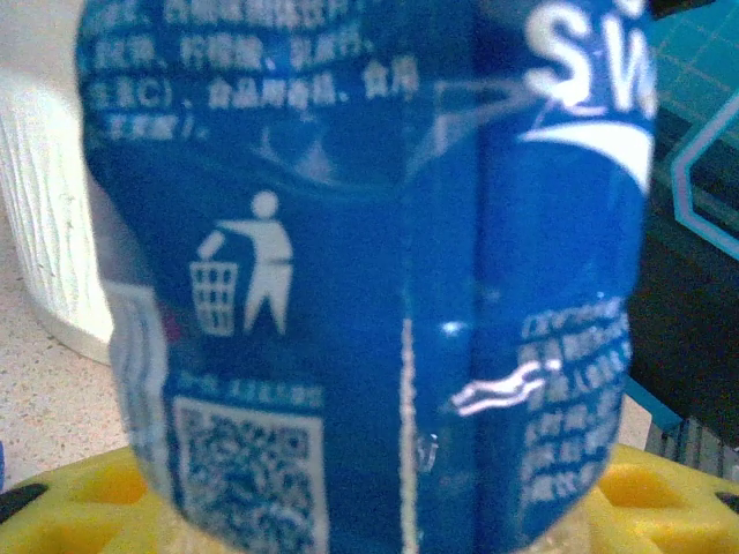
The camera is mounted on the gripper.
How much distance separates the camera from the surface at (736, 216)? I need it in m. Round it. Its depth is about 0.51 m.
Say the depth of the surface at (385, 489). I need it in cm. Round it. I'd say 5 cm.
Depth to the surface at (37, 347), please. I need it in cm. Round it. Approximately 34 cm.
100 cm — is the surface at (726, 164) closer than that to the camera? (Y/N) Y
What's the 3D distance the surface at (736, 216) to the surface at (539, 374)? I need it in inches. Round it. Somewhere around 24 in.
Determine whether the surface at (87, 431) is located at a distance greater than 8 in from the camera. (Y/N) Y
